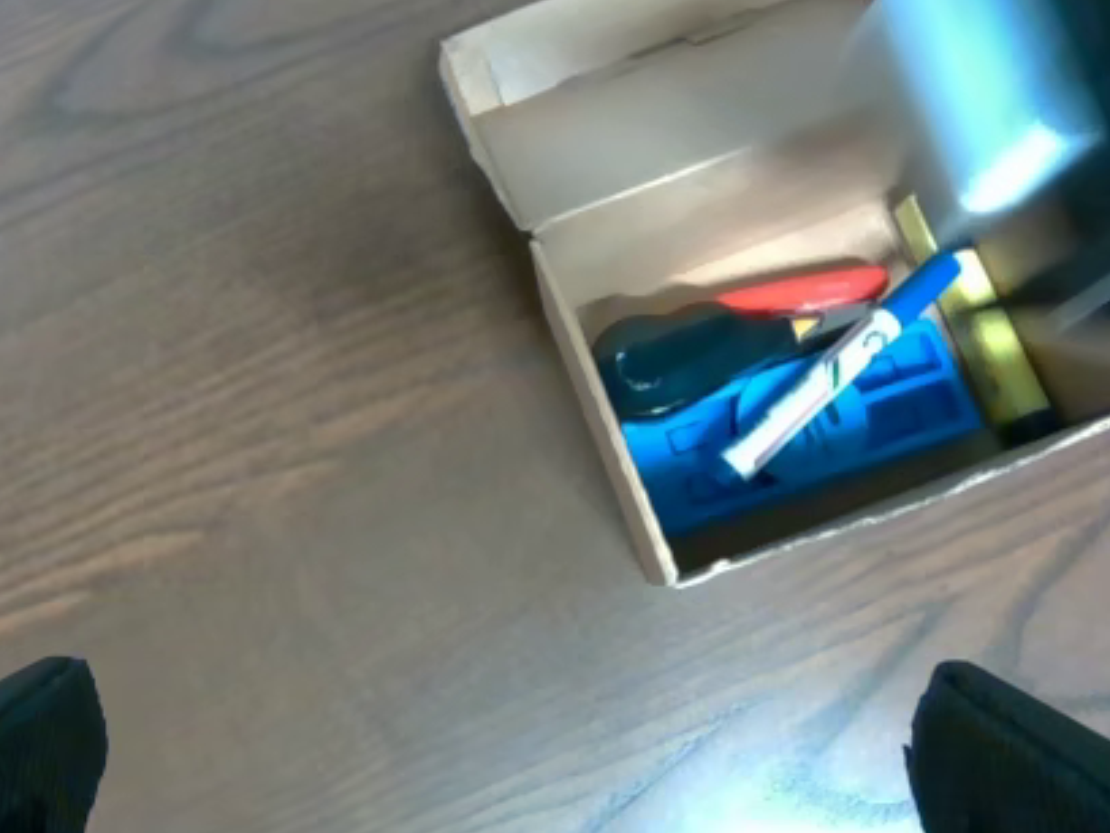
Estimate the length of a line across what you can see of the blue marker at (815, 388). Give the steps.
Actual span ~ 12.7 cm
Endpoints: (731, 471), (953, 255)
Span in the image = sqrt((953 - 731)**2 + (471 - 255)**2) = 310 px
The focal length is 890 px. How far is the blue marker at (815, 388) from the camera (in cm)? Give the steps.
Distance from the camera = focal length * actual span / span in the image = 890 * 12.7 / 310 = 36.5 cm
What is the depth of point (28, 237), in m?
0.46
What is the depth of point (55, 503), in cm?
42.6
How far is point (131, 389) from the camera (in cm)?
43.4
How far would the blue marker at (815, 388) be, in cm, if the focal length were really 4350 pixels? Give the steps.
Distance from the camera = focal length * actual span / span in the image = 4350 * 12.7 / 310 = 178.2 cm
